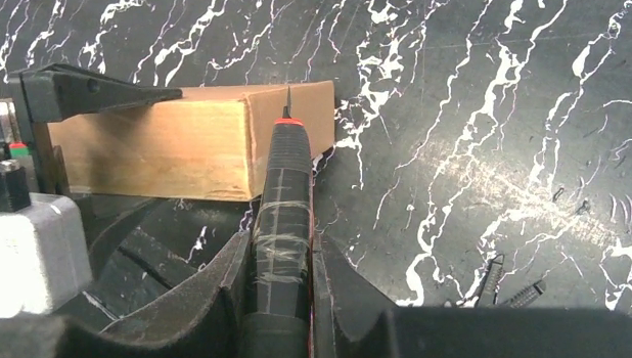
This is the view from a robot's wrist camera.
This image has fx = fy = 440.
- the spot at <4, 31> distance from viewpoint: 23.8 inches
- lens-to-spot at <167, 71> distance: 20.1 inches
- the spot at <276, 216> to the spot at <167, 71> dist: 16.9 inches
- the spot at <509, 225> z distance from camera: 15.0 inches
